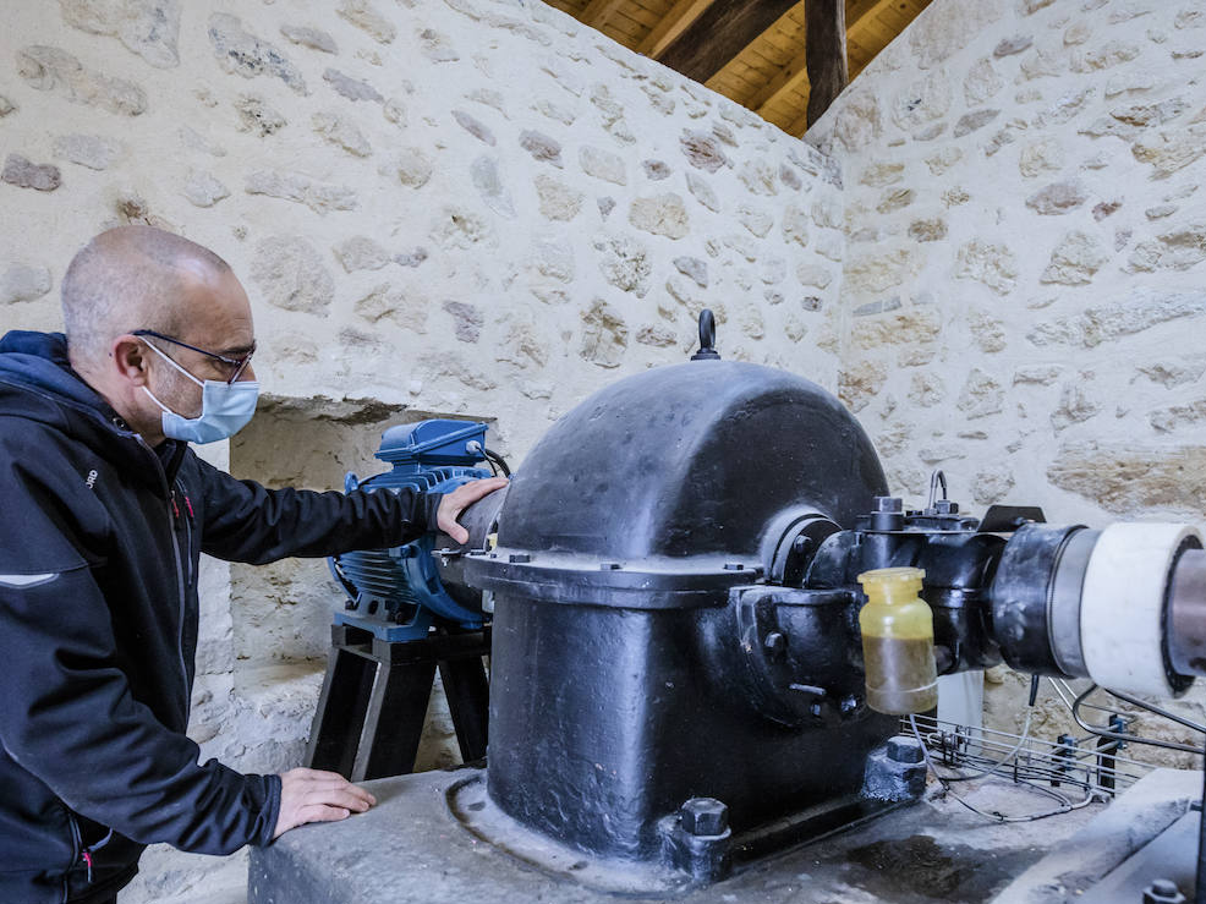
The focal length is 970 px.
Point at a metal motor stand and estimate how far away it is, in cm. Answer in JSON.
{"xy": [396, 700], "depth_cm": 227.5}
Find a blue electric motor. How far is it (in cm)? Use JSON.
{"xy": [417, 563], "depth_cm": 222.2}
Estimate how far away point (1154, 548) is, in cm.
113.3
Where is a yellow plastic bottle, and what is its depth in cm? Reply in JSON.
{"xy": [898, 642], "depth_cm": 119.1}
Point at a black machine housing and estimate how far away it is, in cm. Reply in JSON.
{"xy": [706, 620], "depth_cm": 133.5}
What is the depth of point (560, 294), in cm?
320.6
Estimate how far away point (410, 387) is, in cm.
286.9
